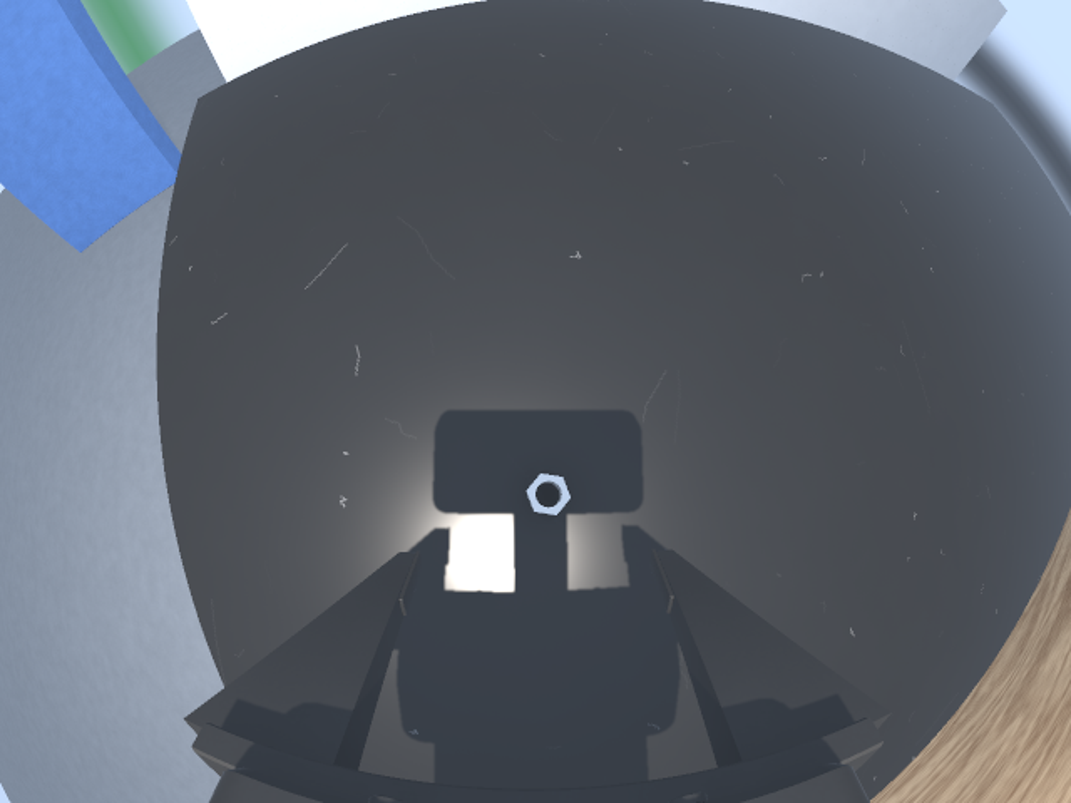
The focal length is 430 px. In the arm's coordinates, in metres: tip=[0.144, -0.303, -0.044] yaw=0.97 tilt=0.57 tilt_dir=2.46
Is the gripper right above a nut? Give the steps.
Nut: at (561, 494)
Spot straight below the gripper: (529, 548)
Gap right in the image ≈ 0.011 m
Gap up in the image ≈ 0.018 m
Image right, in the arm's axes = (cos(yaw), sin(yaw)) = (cos(0.97), sin(0.97)) = (0.565, 0.825)
Image up, in the arm's axes = (-sin(yaw), cos(yaw)) = (-0.825, 0.565)
Move = gap right × image right + gap up × image up = 0.011 × (0.565, 0.825) + 0.018 × (-0.825, 0.565) = (-0.009, 0.019) m
New position = tip + move = (0.144, -0.303) + (-0.009, 0.019) = (0.135, -0.284) m
Length of the move = √((-0.009)² + 0.019²) = 0.021 m
Lined up (within 0.02 m)? 0.021 ≥ 0.02, so no
